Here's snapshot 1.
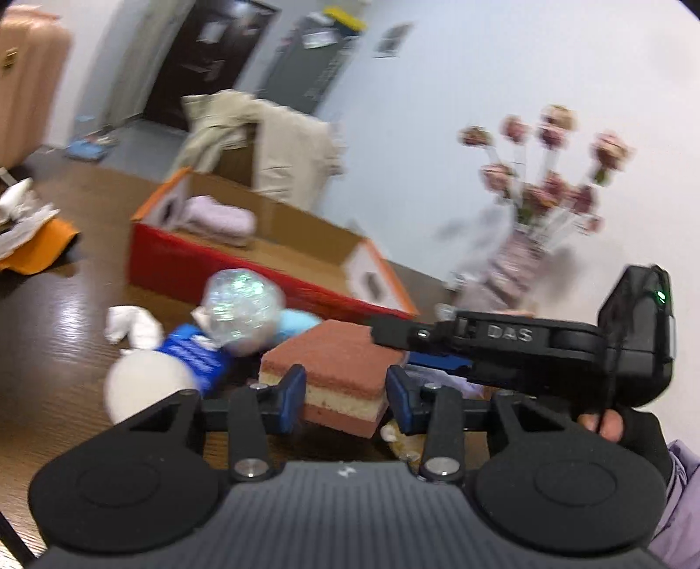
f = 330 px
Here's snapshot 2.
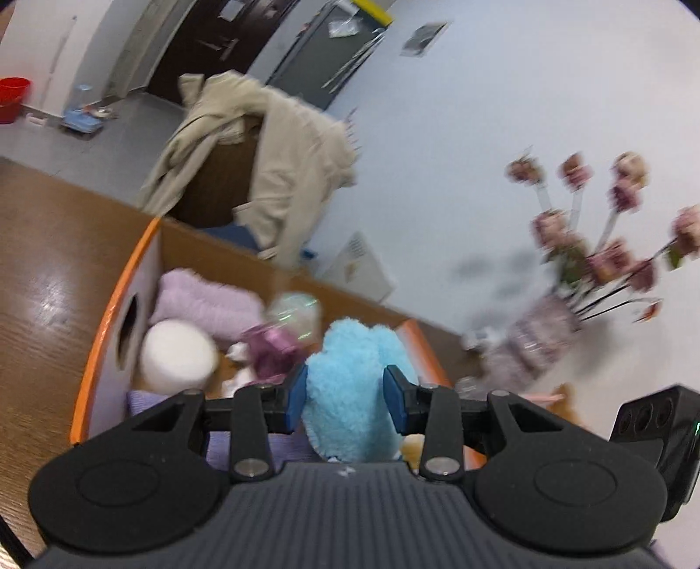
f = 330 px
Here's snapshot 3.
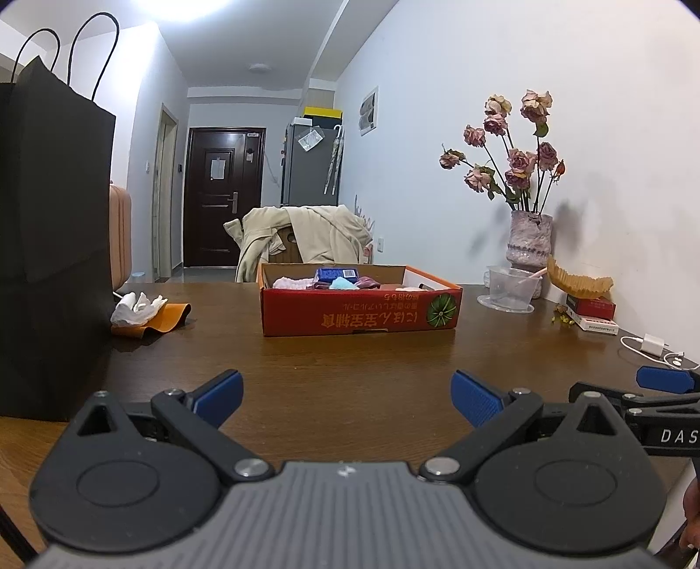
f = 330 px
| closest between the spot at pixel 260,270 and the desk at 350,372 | desk at 350,372 |
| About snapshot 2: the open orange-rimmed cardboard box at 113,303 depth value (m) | 0.165 |
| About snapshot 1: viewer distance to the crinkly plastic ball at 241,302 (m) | 0.234 |
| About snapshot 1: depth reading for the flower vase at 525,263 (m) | 0.692 |
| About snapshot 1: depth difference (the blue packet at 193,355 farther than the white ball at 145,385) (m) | 0.073 |
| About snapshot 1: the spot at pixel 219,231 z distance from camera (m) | 0.415 |
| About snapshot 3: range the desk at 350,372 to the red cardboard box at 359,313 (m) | 0.130 |
